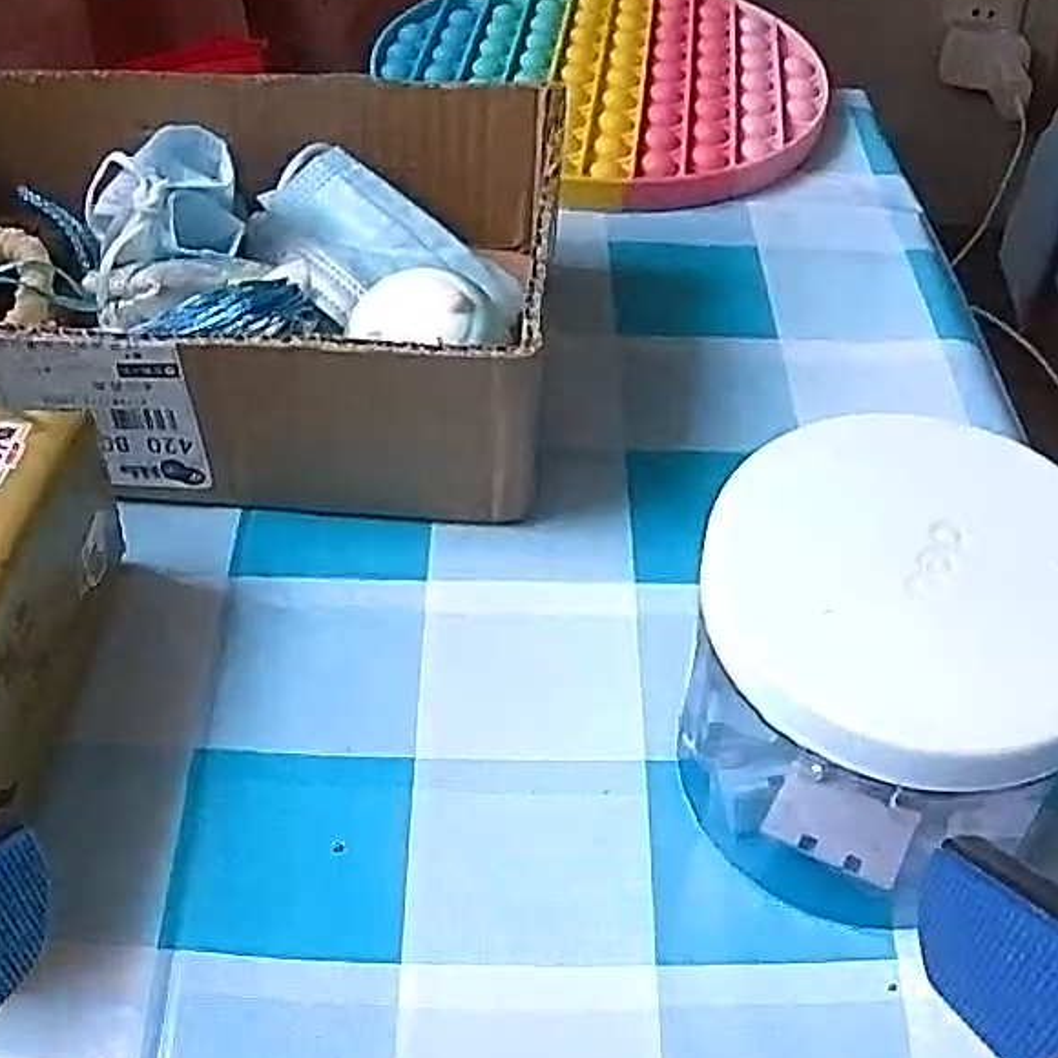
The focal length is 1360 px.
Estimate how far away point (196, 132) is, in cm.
38.1
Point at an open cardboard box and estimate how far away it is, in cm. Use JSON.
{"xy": [336, 414], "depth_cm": 35.1}
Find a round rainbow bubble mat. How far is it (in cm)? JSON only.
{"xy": [610, 77], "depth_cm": 54.3}
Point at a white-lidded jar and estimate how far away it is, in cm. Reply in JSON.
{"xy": [920, 624], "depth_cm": 26.3}
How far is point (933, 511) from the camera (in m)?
0.284
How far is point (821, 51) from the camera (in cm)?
123.2
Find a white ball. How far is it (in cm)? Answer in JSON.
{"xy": [427, 309], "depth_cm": 36.3}
